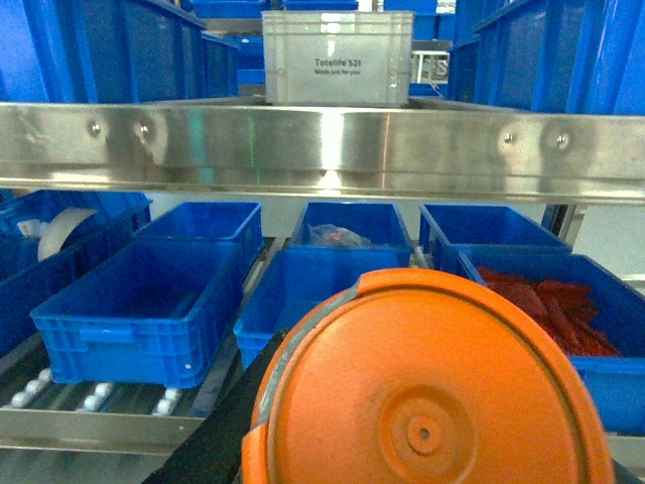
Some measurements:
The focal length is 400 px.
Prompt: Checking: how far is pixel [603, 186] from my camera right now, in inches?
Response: 17.9 in

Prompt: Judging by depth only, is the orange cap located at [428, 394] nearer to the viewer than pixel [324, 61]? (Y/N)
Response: Y

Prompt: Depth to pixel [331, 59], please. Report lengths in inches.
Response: 40.8 in

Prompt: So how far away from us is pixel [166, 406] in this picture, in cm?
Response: 78.6 cm

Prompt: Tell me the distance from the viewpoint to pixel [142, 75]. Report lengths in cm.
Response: 61.6 cm

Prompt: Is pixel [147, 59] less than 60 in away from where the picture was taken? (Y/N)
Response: Y

